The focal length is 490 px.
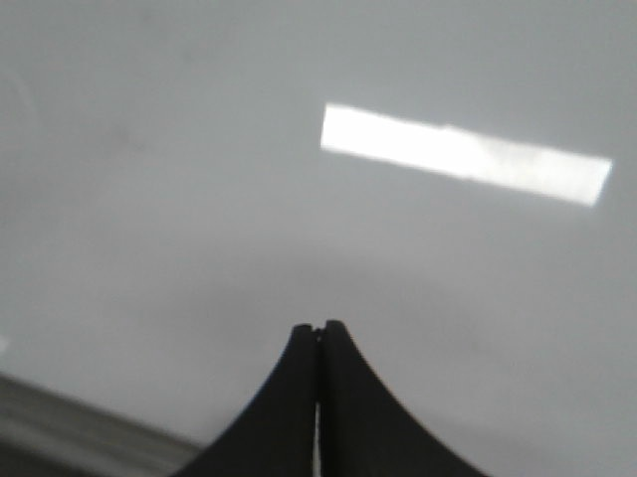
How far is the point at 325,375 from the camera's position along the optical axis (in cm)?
9.1

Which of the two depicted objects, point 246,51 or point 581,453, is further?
point 246,51

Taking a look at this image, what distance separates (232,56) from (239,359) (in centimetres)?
12.1

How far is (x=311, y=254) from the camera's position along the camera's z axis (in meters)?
0.184

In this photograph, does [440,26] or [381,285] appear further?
[440,26]

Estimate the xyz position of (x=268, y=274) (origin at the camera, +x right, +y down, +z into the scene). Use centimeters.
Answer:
(-2.0, 1.8, 18.2)

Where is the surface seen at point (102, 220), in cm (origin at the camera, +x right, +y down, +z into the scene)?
(-8.5, -0.3, 18.9)

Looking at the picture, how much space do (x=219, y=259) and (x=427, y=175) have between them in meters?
0.086

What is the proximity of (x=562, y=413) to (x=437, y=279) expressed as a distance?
2.46 inches

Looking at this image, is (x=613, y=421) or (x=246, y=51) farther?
(x=246, y=51)

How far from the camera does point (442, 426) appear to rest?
0.569ft

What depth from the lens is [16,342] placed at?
0.587 feet

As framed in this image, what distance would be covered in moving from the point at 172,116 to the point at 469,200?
122 millimetres

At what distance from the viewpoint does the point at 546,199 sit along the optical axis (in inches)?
7.30

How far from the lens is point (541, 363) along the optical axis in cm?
17.5

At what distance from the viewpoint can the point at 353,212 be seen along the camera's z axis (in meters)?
0.186

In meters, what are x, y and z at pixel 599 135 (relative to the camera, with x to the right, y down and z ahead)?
(0.107, -0.036, 0.190)

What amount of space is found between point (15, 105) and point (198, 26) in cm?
8.1

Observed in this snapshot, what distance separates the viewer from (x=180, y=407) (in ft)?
0.565

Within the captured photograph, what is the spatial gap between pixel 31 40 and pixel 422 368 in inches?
8.15

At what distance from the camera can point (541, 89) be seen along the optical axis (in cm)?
19.4
